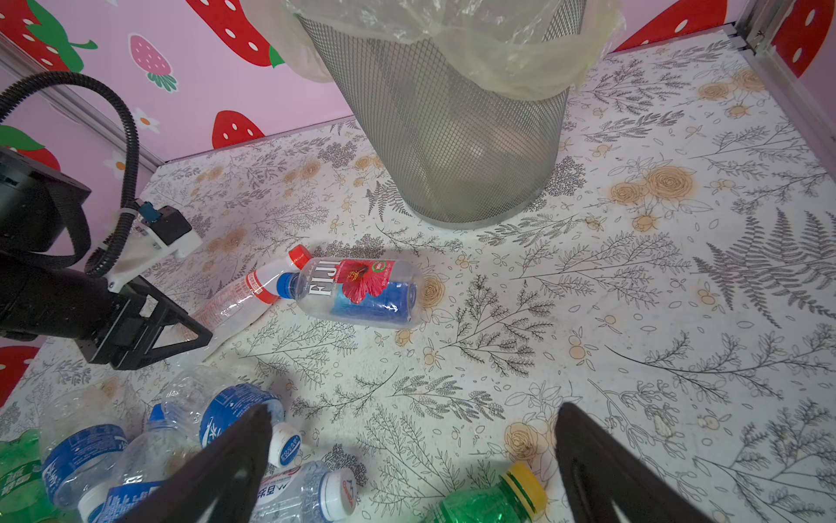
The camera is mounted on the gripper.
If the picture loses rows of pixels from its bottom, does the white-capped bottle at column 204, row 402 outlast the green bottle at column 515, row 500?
Yes
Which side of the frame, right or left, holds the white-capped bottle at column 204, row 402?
Left
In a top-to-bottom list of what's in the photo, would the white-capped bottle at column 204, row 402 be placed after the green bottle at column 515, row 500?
No
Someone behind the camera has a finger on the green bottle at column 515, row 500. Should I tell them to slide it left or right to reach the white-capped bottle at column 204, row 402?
Left
